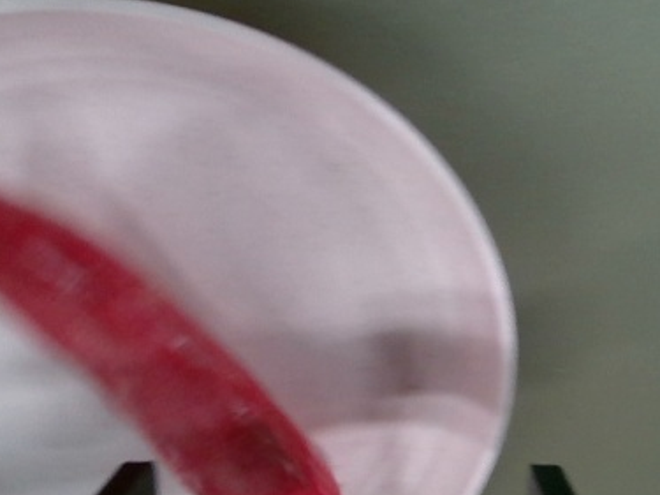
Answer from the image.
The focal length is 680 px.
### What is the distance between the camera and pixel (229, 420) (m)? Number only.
0.16

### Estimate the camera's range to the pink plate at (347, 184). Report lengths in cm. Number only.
17

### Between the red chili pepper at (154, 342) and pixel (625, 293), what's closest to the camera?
red chili pepper at (154, 342)

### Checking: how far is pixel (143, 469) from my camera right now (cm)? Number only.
15

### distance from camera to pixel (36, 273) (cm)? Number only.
15

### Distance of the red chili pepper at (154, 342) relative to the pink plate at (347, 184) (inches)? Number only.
2

